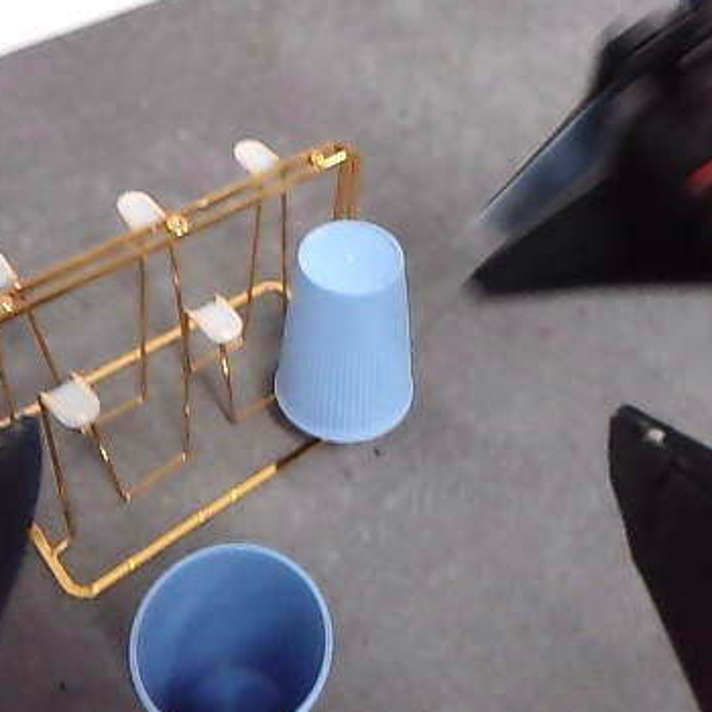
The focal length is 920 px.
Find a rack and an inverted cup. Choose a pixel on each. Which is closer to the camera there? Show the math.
Rack: pixel (151, 338), depth ≈ 63.4 cm
Inverted cup: pixel (346, 338), depth ≈ 49.1 cm
Compare the depths: 49.1 < 63.4
Closer: inverted cup
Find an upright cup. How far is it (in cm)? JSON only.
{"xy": [232, 647], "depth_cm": 46.2}
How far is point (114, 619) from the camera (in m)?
0.50
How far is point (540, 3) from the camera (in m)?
0.96
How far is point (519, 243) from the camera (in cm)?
29.5
